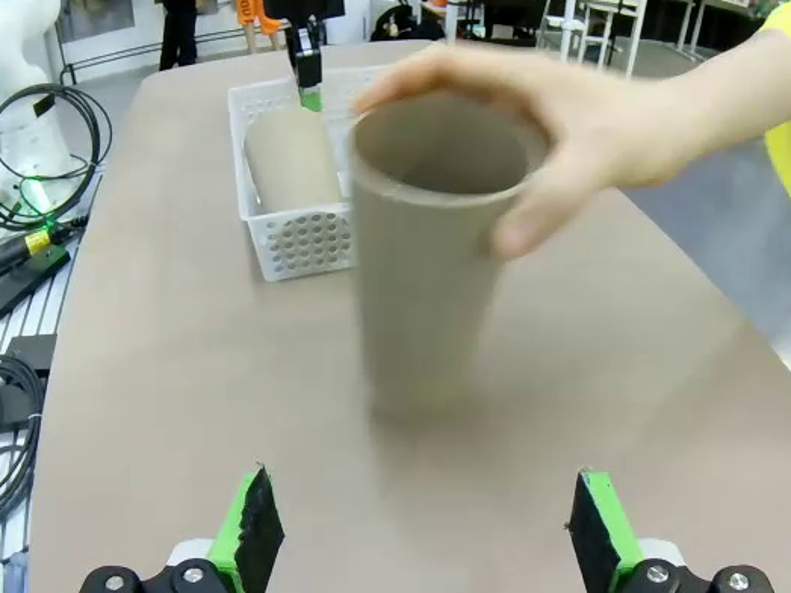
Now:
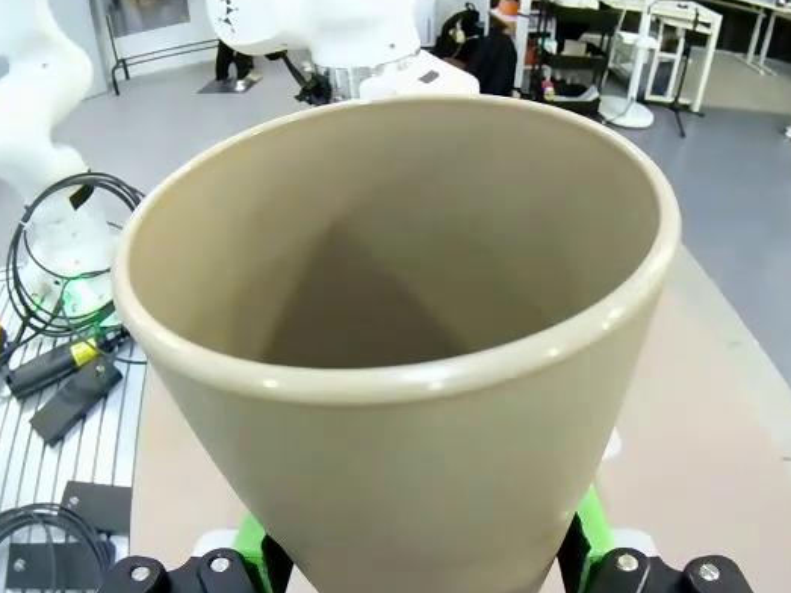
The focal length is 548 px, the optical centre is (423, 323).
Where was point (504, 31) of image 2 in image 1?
[435, 20]
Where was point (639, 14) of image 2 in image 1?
out of view
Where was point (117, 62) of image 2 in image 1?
[64, 67]
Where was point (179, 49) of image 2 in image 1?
[123, 52]
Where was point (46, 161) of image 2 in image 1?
[16, 70]
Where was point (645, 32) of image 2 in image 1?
[570, 15]
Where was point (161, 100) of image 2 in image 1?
[107, 100]
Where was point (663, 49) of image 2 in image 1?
[590, 33]
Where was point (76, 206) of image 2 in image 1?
[38, 114]
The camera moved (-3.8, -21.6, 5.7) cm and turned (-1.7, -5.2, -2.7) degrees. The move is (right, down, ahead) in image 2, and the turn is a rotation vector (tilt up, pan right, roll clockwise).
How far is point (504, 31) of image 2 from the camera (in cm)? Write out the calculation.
In image 1: (435, 20)
Lens distortion: too large to triangulate
Depth by eye ≈ 288.4 cm
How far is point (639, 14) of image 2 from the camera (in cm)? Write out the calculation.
In image 1: out of view, so can't triangulate
Depth by eye ≈ 269.7 cm
